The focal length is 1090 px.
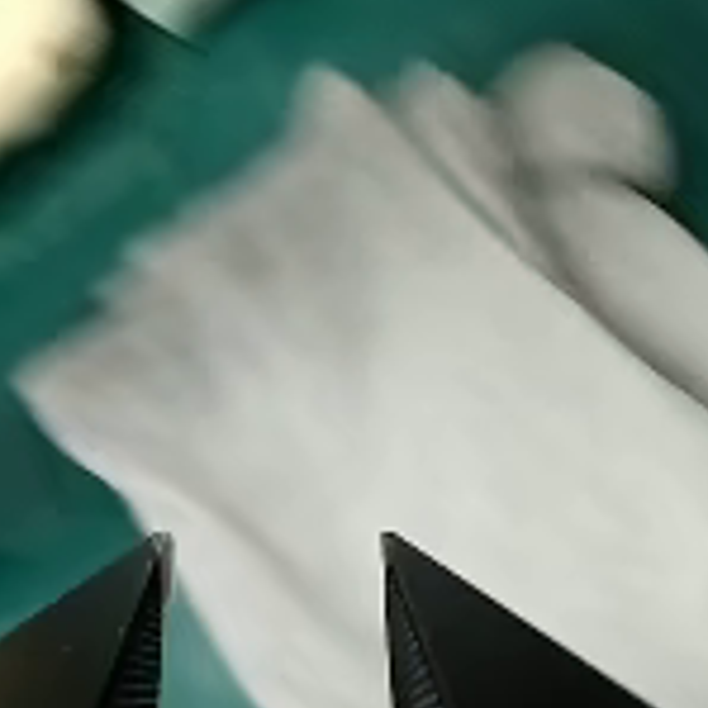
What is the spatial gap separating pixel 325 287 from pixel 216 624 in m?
0.116

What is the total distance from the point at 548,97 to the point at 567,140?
0.016 meters

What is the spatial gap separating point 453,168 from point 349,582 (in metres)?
0.134

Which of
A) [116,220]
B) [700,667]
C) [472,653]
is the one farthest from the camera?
[116,220]

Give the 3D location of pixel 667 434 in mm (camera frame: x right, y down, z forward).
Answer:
(84, 22, 308)

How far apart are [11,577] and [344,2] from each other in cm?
23.7

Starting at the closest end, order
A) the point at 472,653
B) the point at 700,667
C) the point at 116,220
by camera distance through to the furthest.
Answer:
the point at 472,653, the point at 700,667, the point at 116,220

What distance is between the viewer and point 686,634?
29.4cm

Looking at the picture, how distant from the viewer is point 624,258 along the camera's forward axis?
32.5 centimetres

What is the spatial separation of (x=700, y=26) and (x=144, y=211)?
191 mm

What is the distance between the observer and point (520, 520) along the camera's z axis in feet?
1.043

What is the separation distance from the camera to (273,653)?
0.338 meters

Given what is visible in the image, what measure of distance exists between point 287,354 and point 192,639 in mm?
99

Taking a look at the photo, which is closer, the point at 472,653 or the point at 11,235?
the point at 472,653

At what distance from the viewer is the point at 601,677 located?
124 mm

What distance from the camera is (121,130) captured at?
413mm

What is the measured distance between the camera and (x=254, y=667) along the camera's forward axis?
340 mm

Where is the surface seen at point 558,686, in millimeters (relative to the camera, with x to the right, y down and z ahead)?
(22, 36, 120)

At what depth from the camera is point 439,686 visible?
142mm

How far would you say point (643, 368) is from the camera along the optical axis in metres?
0.314

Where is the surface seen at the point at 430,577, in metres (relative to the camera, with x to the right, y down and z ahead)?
(0.011, 0.031, 0.154)

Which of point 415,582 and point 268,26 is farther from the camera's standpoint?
point 268,26

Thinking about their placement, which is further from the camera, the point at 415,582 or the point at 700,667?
the point at 700,667
